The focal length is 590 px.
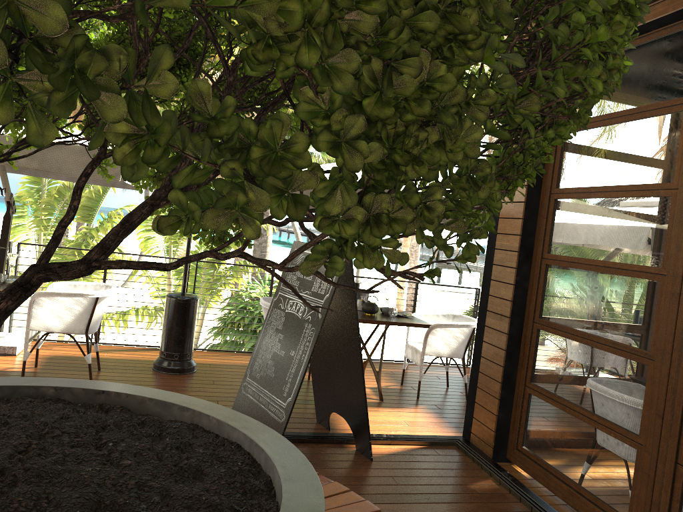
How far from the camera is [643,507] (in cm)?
303

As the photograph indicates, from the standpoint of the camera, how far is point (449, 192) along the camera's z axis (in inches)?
49.4

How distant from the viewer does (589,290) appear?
363cm

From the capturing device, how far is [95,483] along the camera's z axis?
4.65 ft

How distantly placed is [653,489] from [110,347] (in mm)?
5091

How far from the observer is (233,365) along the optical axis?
604cm

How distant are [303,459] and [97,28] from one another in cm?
192

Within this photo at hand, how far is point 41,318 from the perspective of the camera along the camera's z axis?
15.5 feet

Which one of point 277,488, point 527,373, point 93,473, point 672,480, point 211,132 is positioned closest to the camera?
point 211,132

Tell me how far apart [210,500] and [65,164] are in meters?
3.12

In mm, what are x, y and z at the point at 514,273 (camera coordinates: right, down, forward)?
(1221, 204, 4172)

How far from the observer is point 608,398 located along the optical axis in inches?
133

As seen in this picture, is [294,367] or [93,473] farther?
[294,367]

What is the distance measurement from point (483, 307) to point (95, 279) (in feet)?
26.5

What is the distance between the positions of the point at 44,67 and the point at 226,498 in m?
1.42

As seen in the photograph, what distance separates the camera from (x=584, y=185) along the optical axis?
378 cm

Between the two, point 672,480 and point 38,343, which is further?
point 38,343

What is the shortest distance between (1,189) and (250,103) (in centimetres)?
99

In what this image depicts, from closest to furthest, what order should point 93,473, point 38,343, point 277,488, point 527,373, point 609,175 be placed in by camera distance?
point 93,473 < point 277,488 < point 609,175 < point 527,373 < point 38,343

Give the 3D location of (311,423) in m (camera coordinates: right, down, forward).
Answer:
(-0.23, 1.38, 4.56)

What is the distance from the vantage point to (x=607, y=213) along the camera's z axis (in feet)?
11.7

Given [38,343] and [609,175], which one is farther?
[38,343]

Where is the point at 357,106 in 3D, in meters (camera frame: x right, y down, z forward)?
(0.01, -0.12, 0.50)
